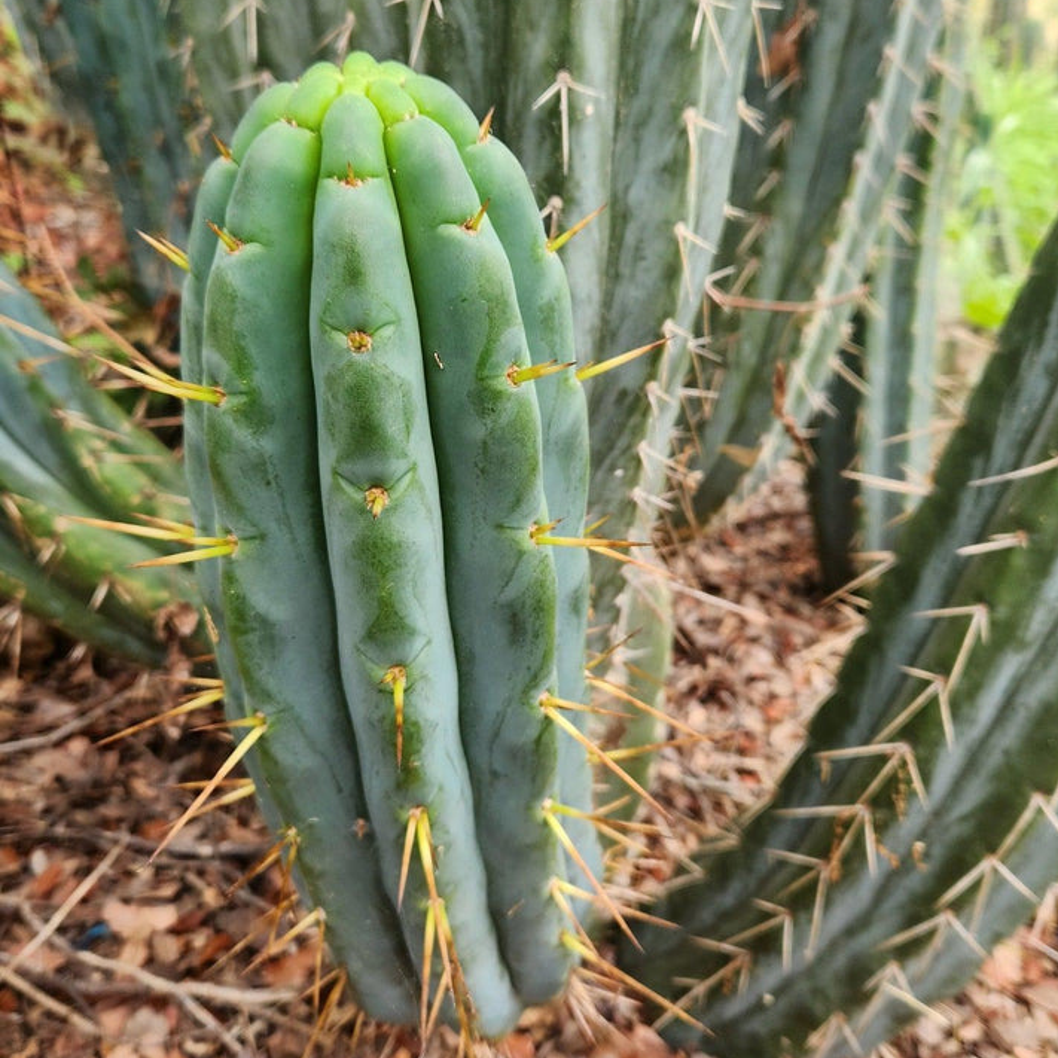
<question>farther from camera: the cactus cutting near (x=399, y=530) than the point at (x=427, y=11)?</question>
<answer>no</answer>
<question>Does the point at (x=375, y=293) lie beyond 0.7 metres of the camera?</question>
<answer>no</answer>
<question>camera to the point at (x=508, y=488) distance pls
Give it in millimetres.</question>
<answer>About 384 millimetres.</answer>
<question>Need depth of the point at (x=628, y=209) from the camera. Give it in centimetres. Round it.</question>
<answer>About 51 centimetres.</answer>
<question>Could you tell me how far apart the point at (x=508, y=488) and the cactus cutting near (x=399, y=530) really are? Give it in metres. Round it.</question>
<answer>About 0.03 metres.</answer>
